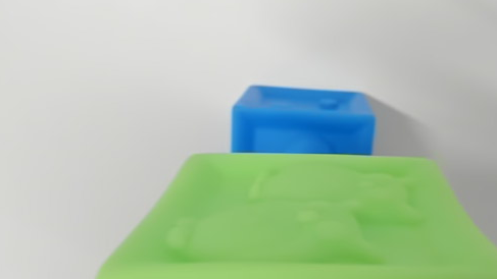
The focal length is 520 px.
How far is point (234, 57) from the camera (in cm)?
23.5
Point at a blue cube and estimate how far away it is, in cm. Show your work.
Pixel: (277, 119)
Edges: (233, 118), (375, 121)
Size in the image = sqrt((375 - 233)^2 + (121 - 118)^2) = 142 px
Real size: about 5.3 cm
Depth = focal length * real size / size in the image = 520 * 5.3 / 142 = 19.4 cm
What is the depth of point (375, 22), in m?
0.23
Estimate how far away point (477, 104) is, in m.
0.24
